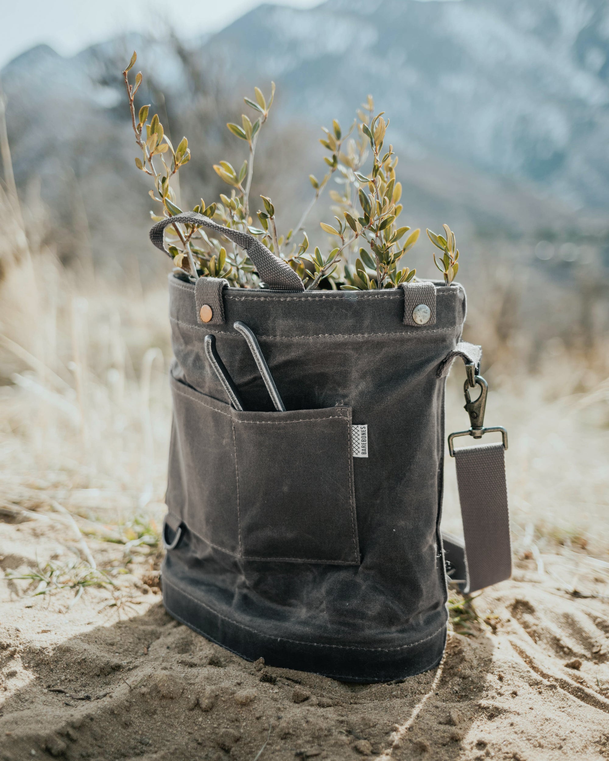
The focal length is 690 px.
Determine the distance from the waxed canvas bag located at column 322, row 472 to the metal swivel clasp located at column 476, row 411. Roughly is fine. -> 13 centimetres
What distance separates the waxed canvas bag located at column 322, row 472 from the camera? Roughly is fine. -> 50 centimetres
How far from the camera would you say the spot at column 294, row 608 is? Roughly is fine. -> 52 centimetres
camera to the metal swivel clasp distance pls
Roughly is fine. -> 53 centimetres
